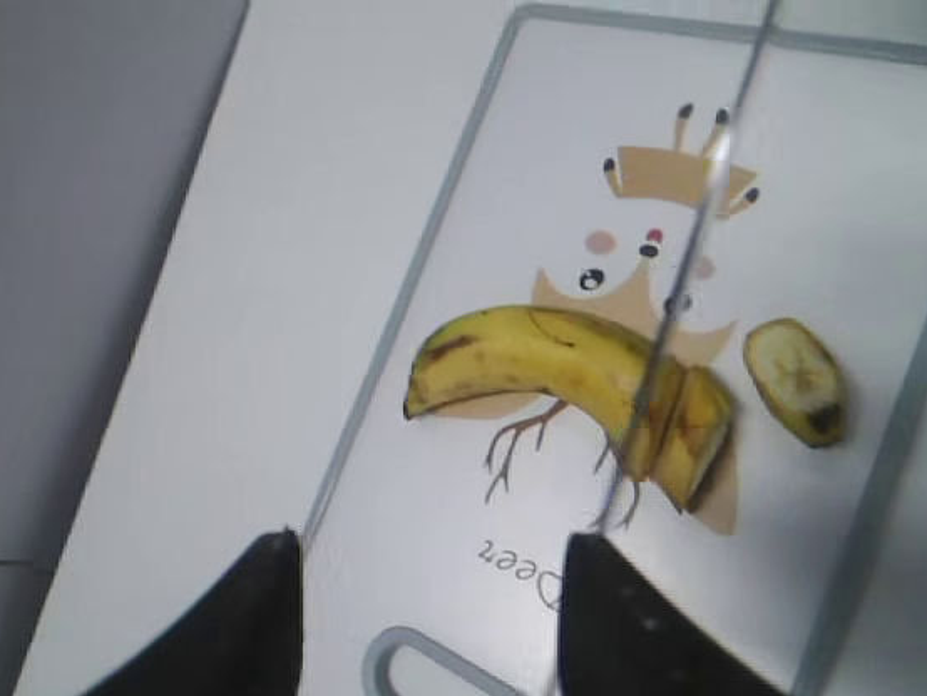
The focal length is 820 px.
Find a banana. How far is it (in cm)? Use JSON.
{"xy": [797, 375], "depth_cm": 30.9}
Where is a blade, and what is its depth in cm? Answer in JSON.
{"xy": [718, 168], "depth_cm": 35.9}
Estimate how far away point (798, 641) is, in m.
0.308
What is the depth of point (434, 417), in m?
0.395
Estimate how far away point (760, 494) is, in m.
0.324
